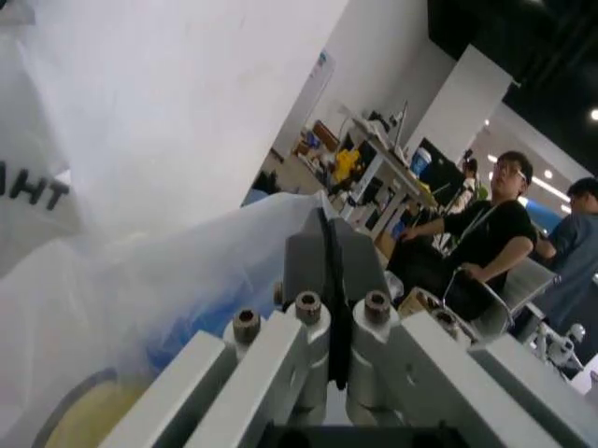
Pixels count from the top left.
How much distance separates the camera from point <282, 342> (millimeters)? 75
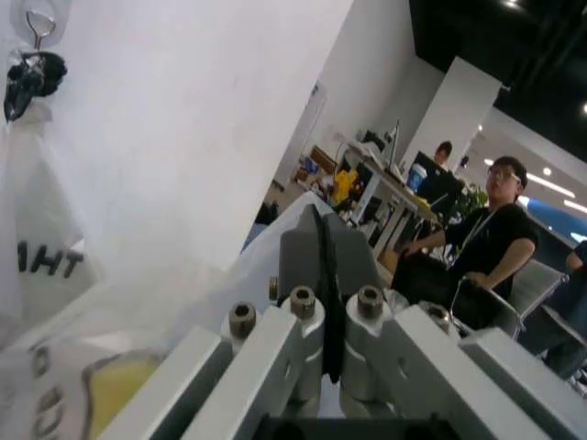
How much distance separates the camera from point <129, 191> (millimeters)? 423
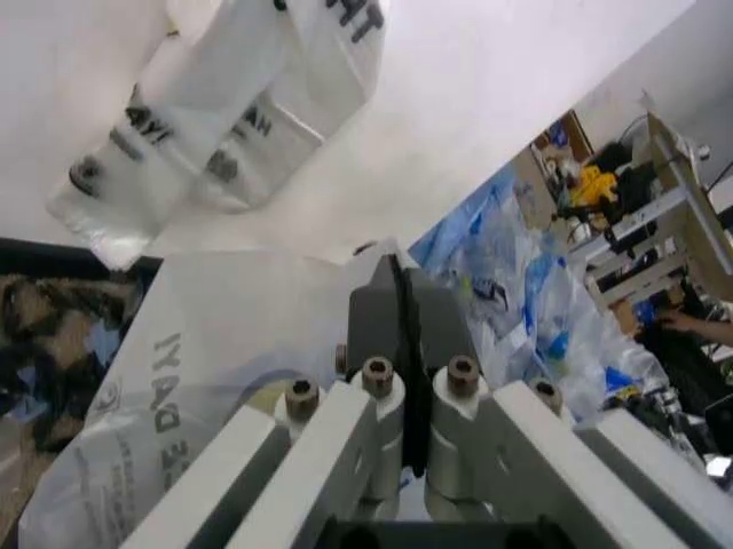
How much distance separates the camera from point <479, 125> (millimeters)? 561
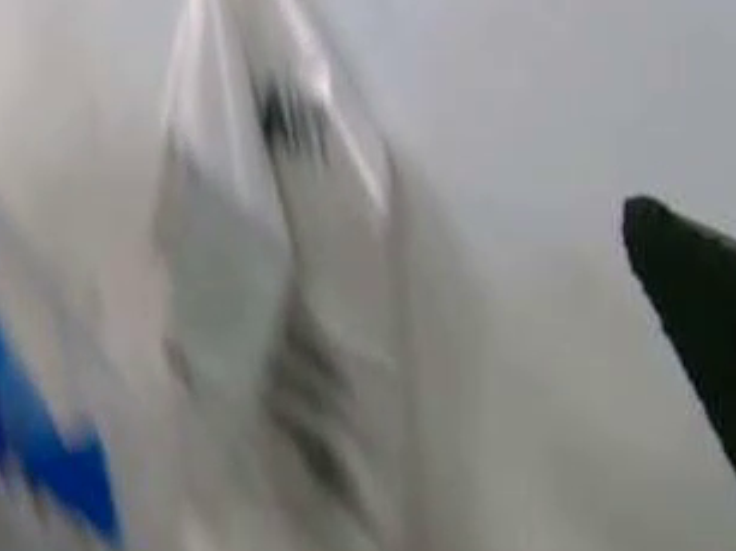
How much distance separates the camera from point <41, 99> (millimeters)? 717
